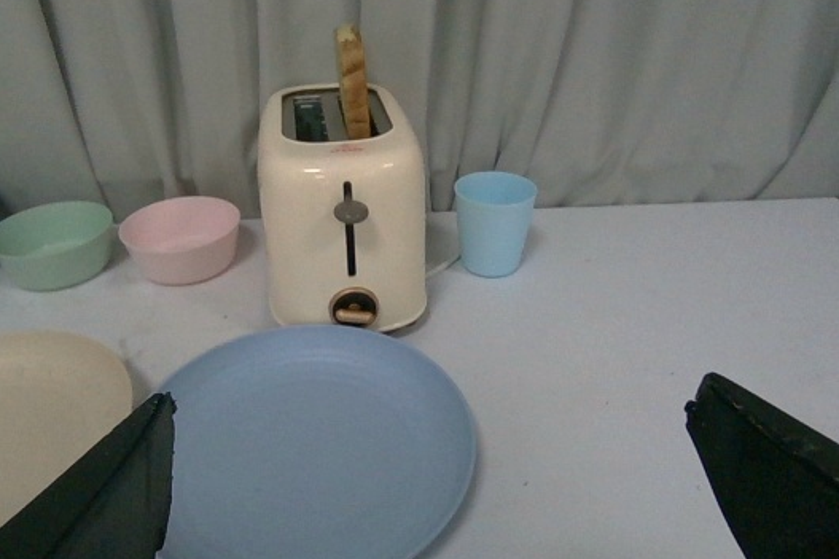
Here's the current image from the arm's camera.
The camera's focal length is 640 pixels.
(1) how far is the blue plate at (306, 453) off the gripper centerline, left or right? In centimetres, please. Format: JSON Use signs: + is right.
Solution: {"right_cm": -4.2}
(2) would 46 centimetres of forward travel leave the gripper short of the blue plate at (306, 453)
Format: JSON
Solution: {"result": false}
